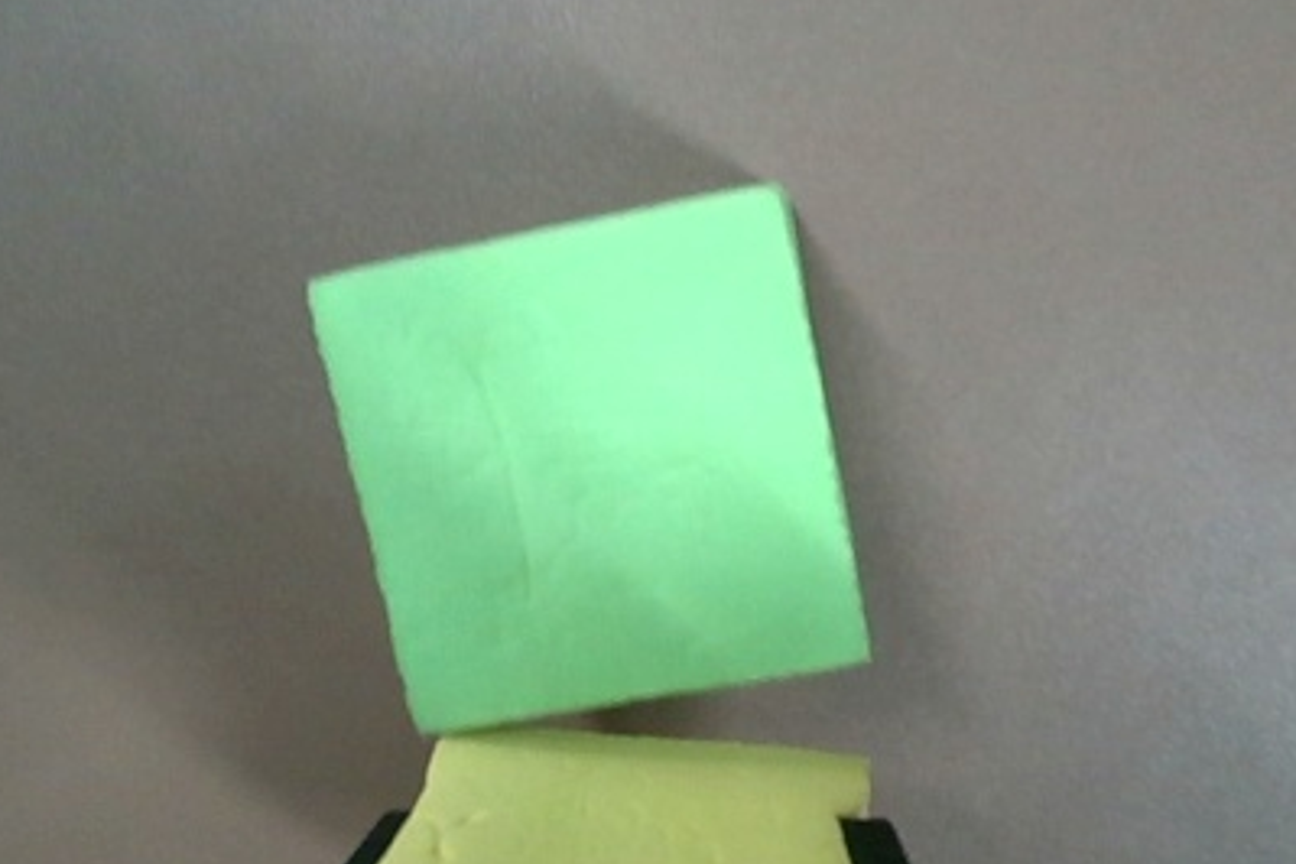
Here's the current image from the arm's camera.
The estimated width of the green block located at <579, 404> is 6 cm.
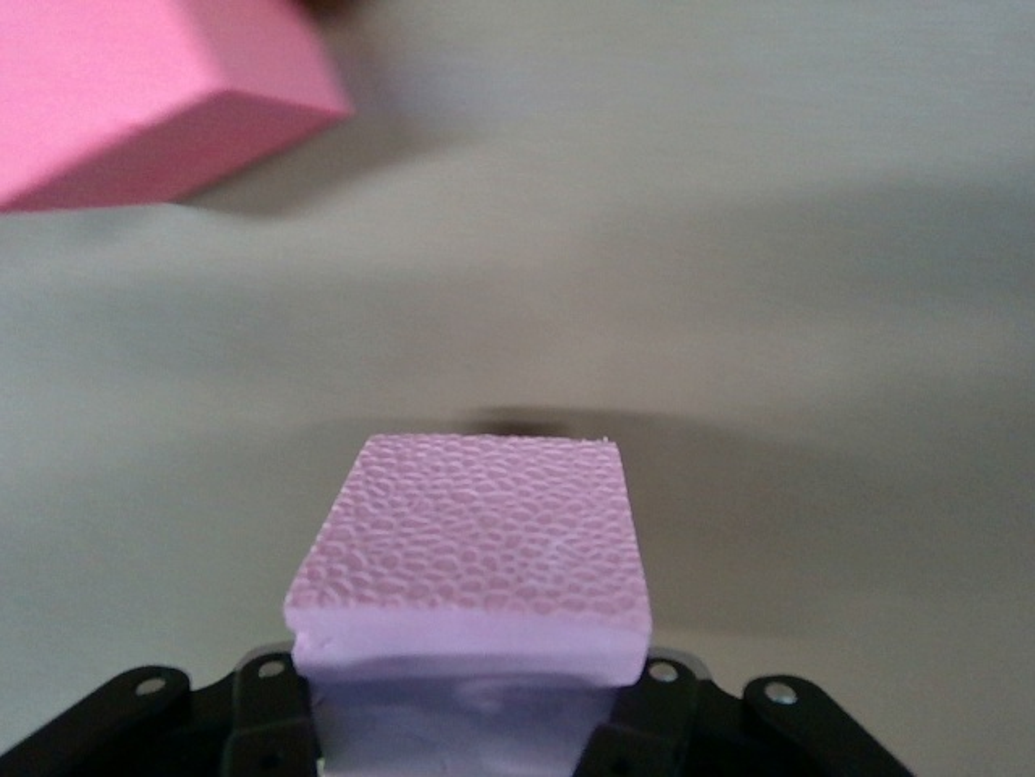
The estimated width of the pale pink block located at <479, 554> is 6 cm.
